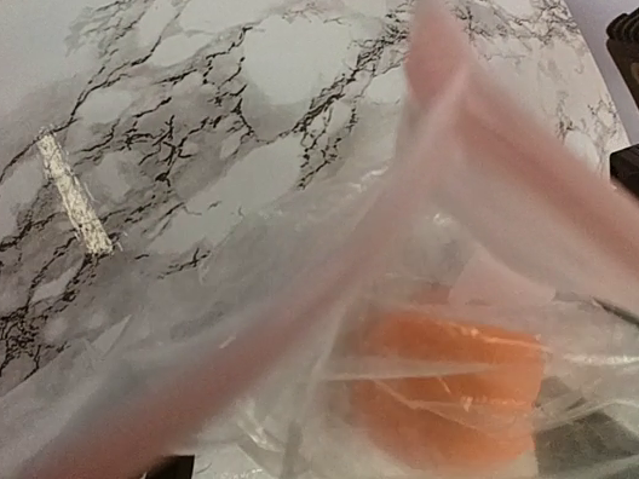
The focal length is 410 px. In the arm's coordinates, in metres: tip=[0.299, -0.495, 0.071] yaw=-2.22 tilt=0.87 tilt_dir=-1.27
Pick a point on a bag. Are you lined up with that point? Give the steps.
Bag: pixel (402, 321)
Spot straight below the gripper: (270, 370)
Error right in the picture: about 0.056 m
Error up in the picture: about 0.017 m
Picture right, in the arm's axes = (cos(yaw), sin(yaw)) = (cos(-2.22), sin(-2.22)) = (-0.605, -0.797)
Picture up, in the arm's axes = (-sin(yaw), cos(yaw)) = (0.797, -0.605)
Move = error right * picture right + error up * picture up = 0.056 * (-0.605, -0.797) + 0.017 * (0.797, -0.605) = (-0.020, -0.055) m
New position = tip + move = (0.299, -0.495) + (-0.020, -0.055) = (0.279, -0.550) m
Length of the move = sqrt((-0.020)^2 + (-0.055)^2) = 0.059 m
Lined up (within 0.02 m)? 0.059 >= 0.02, so no
